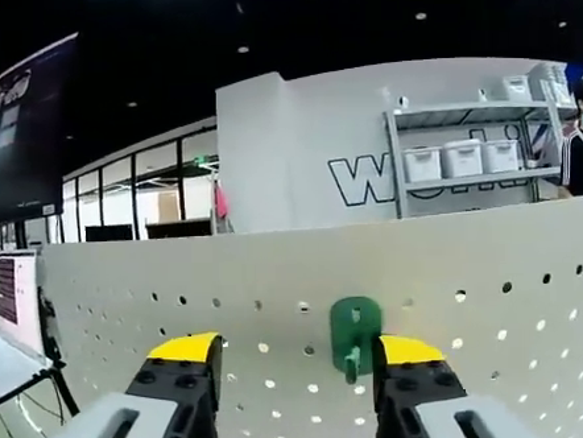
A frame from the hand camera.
Give me the range from the camera to the green hook seen at 352,330. Give it in mm. Reply in plain English.
It's 126 mm away.
Give me the range from the camera to pixel 508,312. Give it in mm. Reply in plain English.
It's 102 mm away.
Give me the range from the camera to pixel 406,302. Give it in mm. Reply in plain English.
It's 119 mm away.
Give me the range from the camera to pixel 189,393. Give it in mm. Reply in plain English.
It's 64 mm away.
